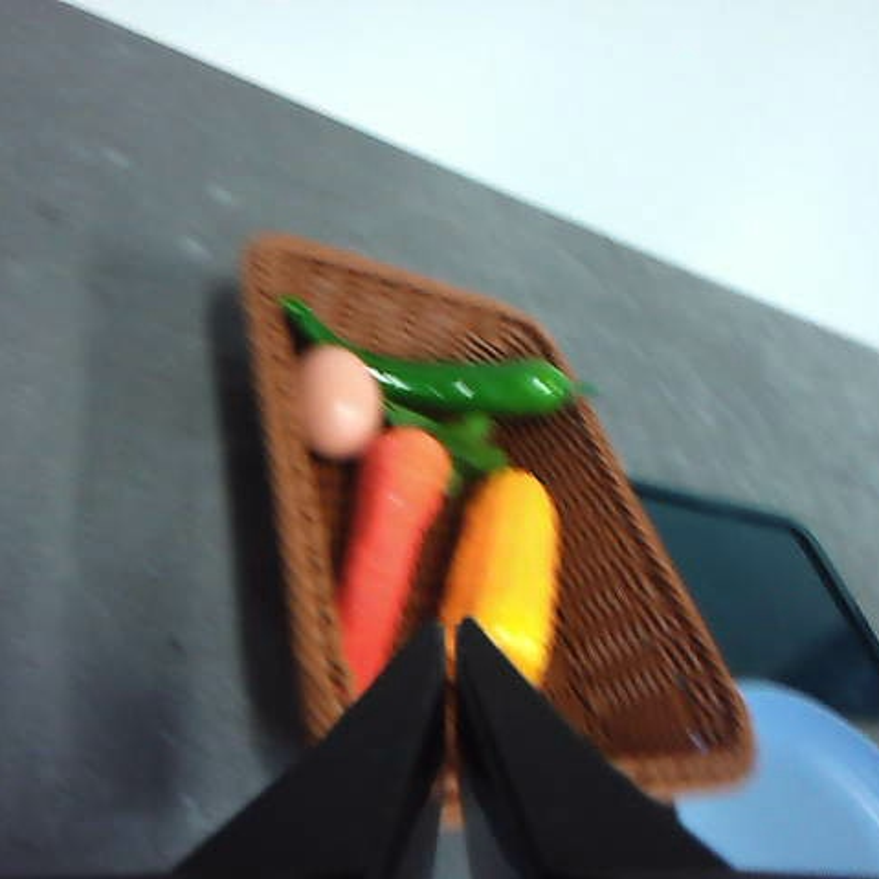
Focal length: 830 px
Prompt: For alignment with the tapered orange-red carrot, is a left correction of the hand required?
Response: yep

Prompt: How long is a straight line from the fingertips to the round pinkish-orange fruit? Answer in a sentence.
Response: The gap from the gripper tips to the round pinkish-orange fruit is around 27.3 cm.

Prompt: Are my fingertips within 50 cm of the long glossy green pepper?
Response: yep

